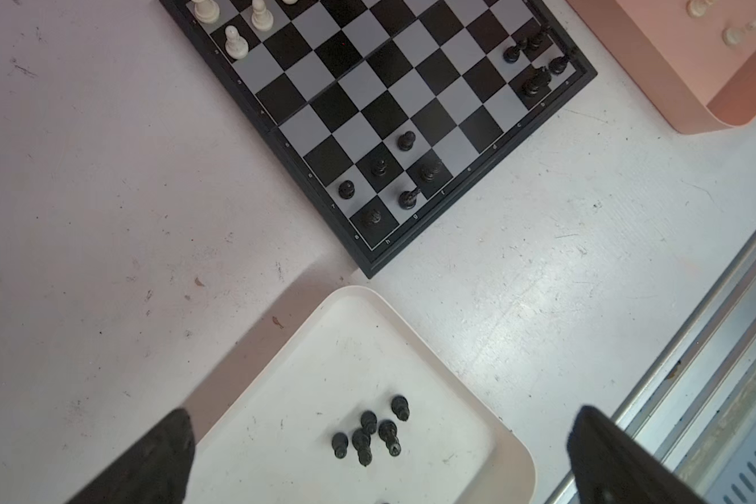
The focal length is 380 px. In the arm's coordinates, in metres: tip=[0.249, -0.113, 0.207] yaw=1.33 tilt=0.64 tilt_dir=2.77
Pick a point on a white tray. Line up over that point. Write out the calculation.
White tray: pixel (279, 503)
Where the gripper would land: (348, 335)
Gap right in the picture ≈ -0.048 m
Gap up in the picture ≈ -0.107 m
Picture right, in the arm's axes = (cos(yaw), sin(yaw)) = (cos(1.33), sin(1.33)) = (0.238, 0.971)
Picture up, in the arm's axes = (-sin(yaw), cos(yaw)) = (-0.971, 0.238)
Move = gap right × picture right + gap up × picture up = -0.048 × (0.238, 0.971) + (-0.107) × (-0.971, 0.238) = (0.092, -0.072) m
Target = tip + move = (0.249, -0.113) + (0.092, -0.072) = (0.341, -0.185) m
Distance to move = √(0.092² + (-0.072)²) = 0.117 m
Lined up already (within 0.02 m)? 0.117 ≥ 0.02, so no
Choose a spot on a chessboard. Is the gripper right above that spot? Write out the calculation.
Chessboard: pixel (381, 90)
Where the gripper would land: (348, 335)
Gap right in the picture ≈ 0.023 m
Gap up in the picture ≈ 0.174 m
Picture right, in the arm's axes = (cos(yaw), sin(yaw)) = (cos(1.33), sin(1.33)) = (0.238, 0.971)
Picture up, in the arm's axes = (-sin(yaw), cos(yaw)) = (-0.971, 0.238)
Move = gap right × picture right + gap up × picture up = 0.023 × (0.238, 0.971) + 0.174 × (-0.971, 0.238) = (-0.163, 0.064) m
Target = tip + move = (0.249, -0.113) + (-0.163, 0.064) = (0.086, -0.049) m
Distance to move = √((-0.163)² + 0.064²) = 0.175 m
Lined up (within 0.02 m)? 0.175 ≥ 0.02, so no
